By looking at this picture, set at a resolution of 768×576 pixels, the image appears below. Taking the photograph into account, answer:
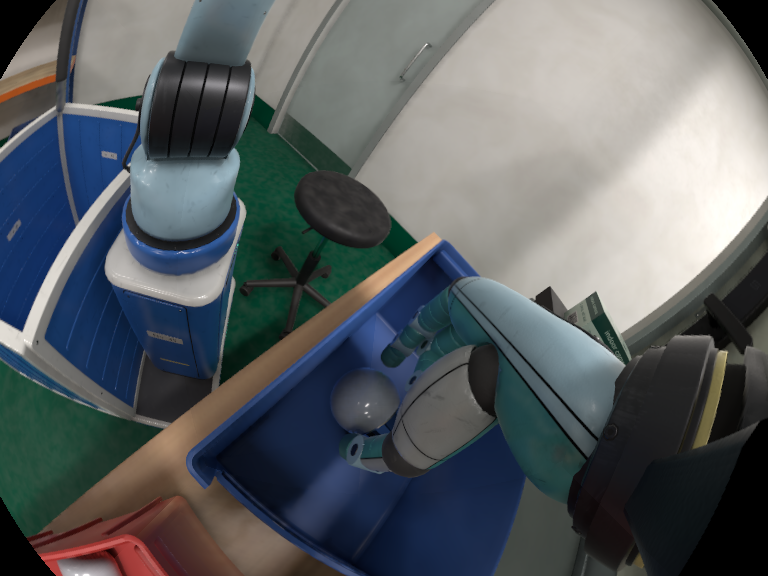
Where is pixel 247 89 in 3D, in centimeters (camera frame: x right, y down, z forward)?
(-14.0, -20.4, 19.0)

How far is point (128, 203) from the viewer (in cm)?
24.0

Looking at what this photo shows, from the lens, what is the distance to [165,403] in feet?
1.576

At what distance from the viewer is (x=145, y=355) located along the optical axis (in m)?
0.504

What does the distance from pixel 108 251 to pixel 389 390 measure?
481 millimetres

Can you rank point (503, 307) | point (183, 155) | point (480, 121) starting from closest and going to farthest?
point (503, 307)
point (183, 155)
point (480, 121)

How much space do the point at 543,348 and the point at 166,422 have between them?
79.9cm

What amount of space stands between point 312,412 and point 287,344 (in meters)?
0.065

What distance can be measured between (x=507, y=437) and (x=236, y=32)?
33.6 cm

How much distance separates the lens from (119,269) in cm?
23.7

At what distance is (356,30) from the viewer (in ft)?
3.802

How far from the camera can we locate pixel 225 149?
23.1 cm

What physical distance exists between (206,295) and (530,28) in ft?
5.586

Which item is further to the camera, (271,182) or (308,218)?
(271,182)

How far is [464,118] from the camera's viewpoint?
1144mm

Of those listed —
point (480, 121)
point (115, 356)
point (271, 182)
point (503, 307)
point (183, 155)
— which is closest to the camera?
point (503, 307)

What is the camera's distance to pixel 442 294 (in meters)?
0.156

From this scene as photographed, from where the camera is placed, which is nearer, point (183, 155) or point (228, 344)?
point (183, 155)

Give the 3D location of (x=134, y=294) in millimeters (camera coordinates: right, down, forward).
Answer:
(-358, 9, 257)

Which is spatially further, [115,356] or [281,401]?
[115,356]

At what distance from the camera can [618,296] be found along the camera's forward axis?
1.069 meters

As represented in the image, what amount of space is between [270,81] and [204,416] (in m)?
2.466

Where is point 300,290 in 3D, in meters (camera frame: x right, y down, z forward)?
(-0.342, 0.010, 1.041)
